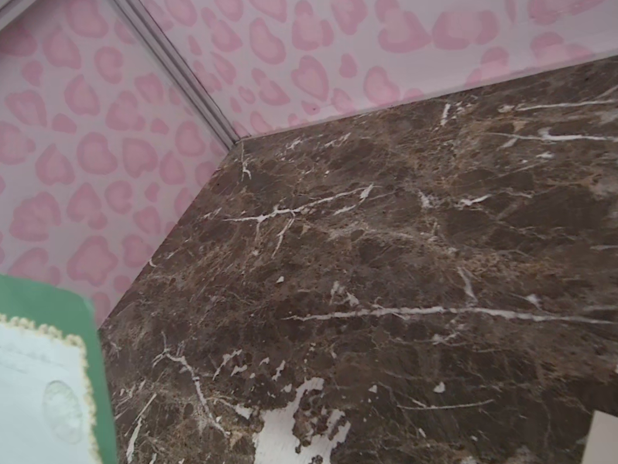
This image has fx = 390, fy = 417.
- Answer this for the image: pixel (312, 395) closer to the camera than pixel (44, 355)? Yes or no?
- No.
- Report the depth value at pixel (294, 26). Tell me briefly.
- 62 cm, roughly.
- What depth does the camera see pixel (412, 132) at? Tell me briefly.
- Somewhere near 51 cm.
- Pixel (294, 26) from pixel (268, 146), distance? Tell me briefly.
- Around 19 cm, point to point.
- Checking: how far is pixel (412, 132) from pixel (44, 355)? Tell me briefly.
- Roughly 47 cm.
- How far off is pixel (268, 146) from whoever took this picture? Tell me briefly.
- Roughly 74 cm.
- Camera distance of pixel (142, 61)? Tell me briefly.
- 79 cm or so.
